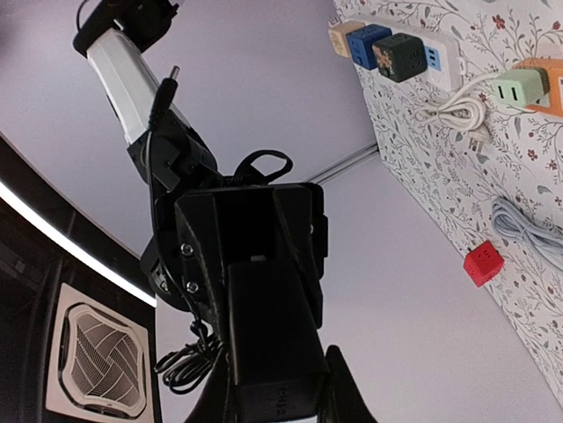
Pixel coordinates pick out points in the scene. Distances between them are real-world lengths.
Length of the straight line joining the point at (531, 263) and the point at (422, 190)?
397 mm

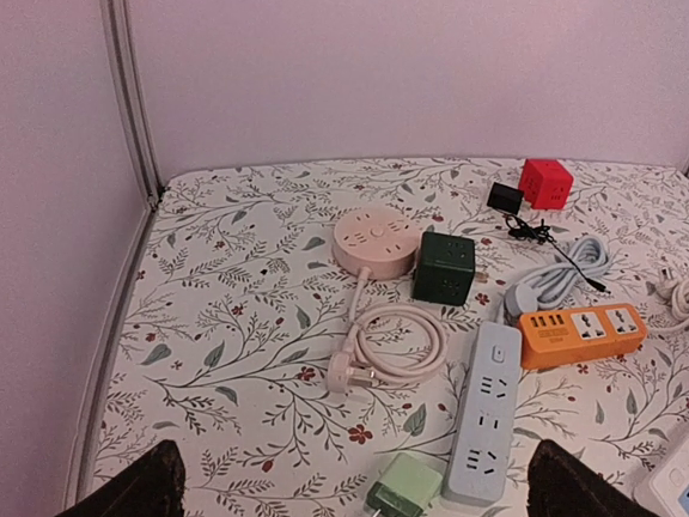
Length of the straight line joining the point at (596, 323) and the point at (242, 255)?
406 mm

